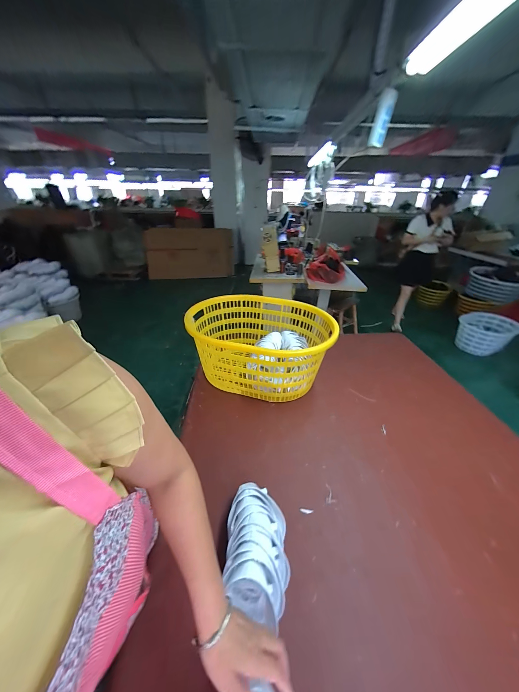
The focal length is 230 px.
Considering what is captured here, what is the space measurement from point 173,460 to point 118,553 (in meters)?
0.128

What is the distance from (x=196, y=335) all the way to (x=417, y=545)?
2.804 ft

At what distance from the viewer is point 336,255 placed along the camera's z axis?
7.503ft

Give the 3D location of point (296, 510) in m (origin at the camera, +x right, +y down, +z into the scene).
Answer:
(0.099, 0.444, 0.632)

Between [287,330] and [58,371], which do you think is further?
[287,330]

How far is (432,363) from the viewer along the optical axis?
108.2cm

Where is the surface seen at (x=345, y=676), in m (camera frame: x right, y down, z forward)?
(0.150, 0.577, 0.408)

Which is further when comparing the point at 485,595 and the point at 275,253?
the point at 275,253

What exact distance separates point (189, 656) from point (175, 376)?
79.13 inches

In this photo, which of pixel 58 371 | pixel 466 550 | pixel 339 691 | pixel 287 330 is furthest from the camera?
pixel 287 330

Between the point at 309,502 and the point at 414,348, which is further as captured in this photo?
the point at 414,348

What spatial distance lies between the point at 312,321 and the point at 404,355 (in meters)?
0.527

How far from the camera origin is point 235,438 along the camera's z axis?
0.837 meters

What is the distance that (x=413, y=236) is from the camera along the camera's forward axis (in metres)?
2.323

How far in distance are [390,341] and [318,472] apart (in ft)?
2.950

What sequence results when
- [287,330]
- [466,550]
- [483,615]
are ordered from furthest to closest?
[287,330], [466,550], [483,615]

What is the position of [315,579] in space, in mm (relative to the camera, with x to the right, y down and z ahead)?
(124, 520, 521)

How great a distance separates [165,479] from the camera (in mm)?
351

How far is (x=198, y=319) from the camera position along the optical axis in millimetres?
1066

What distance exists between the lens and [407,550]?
0.581 m

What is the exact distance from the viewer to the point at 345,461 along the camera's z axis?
2.445 ft

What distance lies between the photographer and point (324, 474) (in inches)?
28.07

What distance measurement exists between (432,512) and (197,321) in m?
1.034
